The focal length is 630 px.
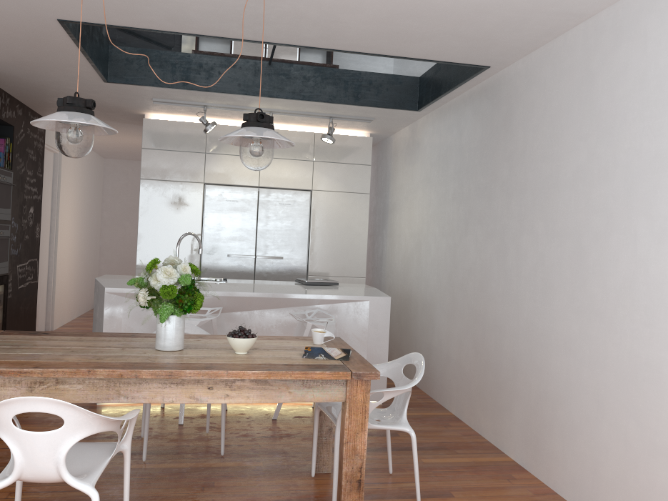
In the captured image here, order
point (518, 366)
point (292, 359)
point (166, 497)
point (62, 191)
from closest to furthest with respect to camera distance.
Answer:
1. point (292, 359)
2. point (166, 497)
3. point (518, 366)
4. point (62, 191)

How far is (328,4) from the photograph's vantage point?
3270mm

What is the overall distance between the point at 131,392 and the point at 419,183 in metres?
3.98

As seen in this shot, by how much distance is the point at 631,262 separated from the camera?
9.30 ft

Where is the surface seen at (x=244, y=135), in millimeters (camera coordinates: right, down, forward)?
(-408, -526, 2899)

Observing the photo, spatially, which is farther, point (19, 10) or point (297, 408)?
point (297, 408)

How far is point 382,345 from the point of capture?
4.96 meters

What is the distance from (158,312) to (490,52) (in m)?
2.54

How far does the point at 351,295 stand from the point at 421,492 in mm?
1880

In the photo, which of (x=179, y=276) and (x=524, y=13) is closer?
(x=179, y=276)

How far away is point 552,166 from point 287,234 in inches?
143

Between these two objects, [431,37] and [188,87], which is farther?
[188,87]

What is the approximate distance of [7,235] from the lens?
19.9 feet

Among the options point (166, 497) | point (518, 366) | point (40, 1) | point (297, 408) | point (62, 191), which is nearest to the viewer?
point (166, 497)

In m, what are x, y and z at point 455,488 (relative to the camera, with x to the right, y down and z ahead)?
(0.65, 1.27, 3.38)

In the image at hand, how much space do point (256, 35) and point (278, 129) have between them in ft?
9.40

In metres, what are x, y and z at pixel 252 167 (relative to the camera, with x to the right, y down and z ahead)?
(-0.39, -0.40, 3.04)

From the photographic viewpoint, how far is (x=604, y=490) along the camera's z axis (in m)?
2.96

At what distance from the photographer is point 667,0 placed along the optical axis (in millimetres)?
2671

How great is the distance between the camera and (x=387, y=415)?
3.36 m

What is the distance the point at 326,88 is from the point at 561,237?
9.26 ft

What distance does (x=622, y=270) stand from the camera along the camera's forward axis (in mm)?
2899

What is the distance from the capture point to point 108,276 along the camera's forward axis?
5.32m
